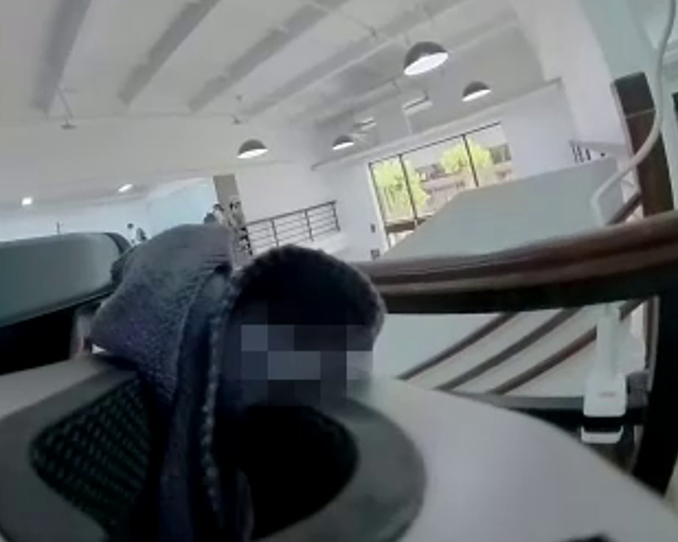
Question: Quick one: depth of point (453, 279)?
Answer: Close to 0.47 meters.

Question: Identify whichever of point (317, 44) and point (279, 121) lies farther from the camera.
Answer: Point (279, 121) is the more distant one.

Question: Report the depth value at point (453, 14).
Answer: About 4.33 meters from the camera.

